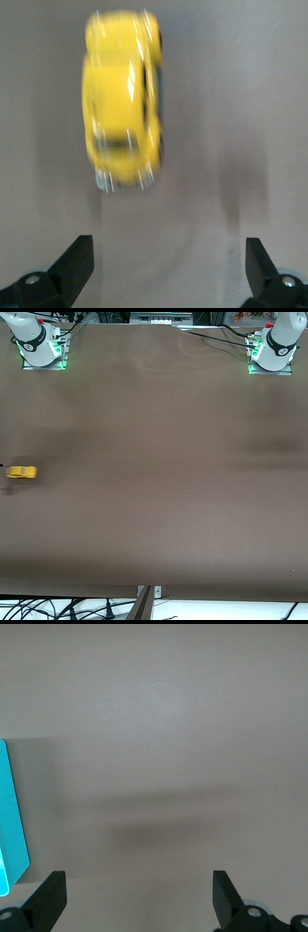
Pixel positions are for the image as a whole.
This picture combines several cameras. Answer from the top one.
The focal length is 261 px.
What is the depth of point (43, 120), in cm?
17.9
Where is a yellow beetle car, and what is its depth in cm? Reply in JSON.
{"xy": [121, 97], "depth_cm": 13.1}
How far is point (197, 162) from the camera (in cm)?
17.4
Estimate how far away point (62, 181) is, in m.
0.176
